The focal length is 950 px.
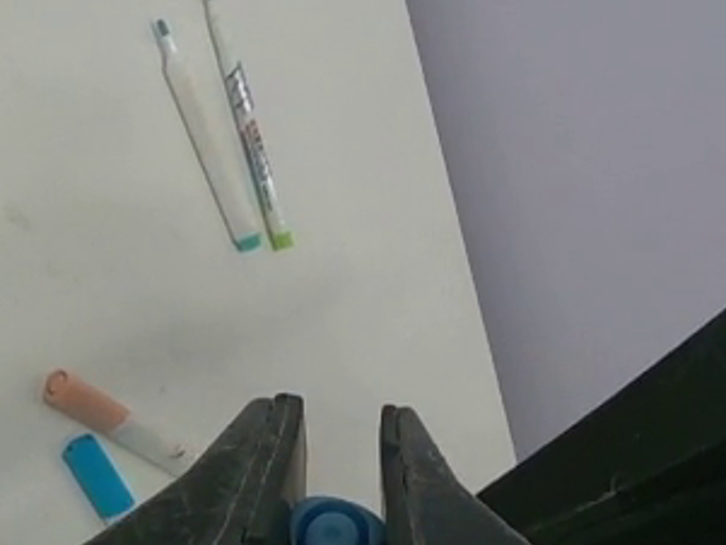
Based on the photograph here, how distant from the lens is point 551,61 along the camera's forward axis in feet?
2.442

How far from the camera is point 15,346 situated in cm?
32.2

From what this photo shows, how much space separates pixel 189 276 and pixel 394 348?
0.198m

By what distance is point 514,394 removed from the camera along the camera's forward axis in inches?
31.34

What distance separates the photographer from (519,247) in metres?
0.776

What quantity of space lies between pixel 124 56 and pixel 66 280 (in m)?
0.112

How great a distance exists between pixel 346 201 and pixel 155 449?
237 millimetres

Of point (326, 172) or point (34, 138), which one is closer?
point (34, 138)

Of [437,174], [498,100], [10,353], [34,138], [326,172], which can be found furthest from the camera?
[498,100]

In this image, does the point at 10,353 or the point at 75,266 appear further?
the point at 75,266

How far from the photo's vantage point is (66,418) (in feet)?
1.101

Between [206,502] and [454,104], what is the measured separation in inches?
27.98

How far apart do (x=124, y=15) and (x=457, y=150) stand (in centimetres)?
41.5

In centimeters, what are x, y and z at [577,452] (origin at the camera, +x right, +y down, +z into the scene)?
(3.9, 3.3, 16.9)

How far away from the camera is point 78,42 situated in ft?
1.261

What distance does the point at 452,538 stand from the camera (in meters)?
0.088

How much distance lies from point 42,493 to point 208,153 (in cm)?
18.6

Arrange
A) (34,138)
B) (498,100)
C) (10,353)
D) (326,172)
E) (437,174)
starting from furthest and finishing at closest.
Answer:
(498,100), (437,174), (326,172), (34,138), (10,353)

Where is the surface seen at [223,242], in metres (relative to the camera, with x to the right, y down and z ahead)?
(-0.065, -0.014, 0.445)

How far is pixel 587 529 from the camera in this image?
16.5cm

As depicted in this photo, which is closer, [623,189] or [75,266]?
[75,266]

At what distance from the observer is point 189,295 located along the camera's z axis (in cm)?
41.3

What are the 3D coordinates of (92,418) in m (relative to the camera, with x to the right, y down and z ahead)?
(-0.098, 0.053, 0.340)
